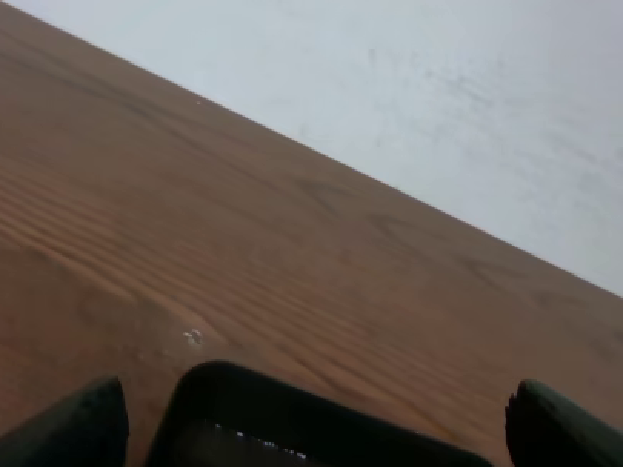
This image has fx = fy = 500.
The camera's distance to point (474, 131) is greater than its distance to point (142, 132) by 9.5 cm.
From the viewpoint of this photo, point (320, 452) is 26.8 cm away.
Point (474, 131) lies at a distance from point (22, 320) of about 47.8 cm.
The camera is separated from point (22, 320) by 26.9 cm.
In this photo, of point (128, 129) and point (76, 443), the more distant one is point (128, 129).
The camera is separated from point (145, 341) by 29.1 cm.
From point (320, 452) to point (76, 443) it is 20.7 cm.
